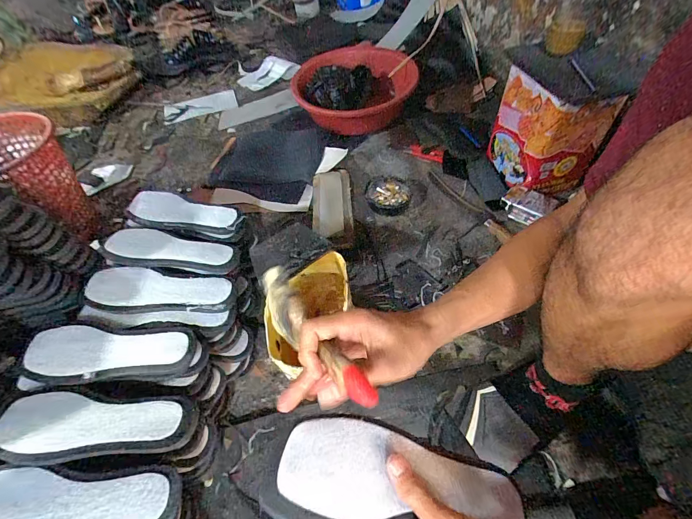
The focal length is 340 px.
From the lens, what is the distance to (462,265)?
67.3 cm

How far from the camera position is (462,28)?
968 millimetres

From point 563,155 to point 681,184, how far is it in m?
0.590

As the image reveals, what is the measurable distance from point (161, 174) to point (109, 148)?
0.256m

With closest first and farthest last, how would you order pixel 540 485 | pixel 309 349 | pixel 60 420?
pixel 309 349
pixel 60 420
pixel 540 485

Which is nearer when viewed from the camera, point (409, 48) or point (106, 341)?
point (106, 341)

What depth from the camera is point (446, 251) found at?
0.705 meters

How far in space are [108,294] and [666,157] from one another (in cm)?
65.1

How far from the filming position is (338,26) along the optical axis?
1293 mm

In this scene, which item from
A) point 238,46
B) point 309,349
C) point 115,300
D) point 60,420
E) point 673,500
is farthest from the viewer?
point 238,46

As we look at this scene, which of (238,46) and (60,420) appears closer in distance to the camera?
(60,420)

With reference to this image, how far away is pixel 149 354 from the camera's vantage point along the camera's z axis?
0.474m

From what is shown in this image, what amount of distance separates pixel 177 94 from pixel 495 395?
1.324 metres

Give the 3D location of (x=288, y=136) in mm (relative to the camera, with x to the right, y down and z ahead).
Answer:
(-161, -340, 946)

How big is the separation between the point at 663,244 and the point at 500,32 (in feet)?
3.097

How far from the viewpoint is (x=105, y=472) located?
388 mm

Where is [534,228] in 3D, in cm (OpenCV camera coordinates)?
(21.6, -3.5, 39.0)

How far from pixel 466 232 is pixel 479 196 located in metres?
0.101

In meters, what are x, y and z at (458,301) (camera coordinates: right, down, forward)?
(0.112, 0.042, 0.339)

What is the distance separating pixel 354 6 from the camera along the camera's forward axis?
129.5 centimetres

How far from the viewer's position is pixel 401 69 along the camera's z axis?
3.111 ft

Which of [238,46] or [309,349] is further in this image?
[238,46]

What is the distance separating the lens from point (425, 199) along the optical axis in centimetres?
78.3
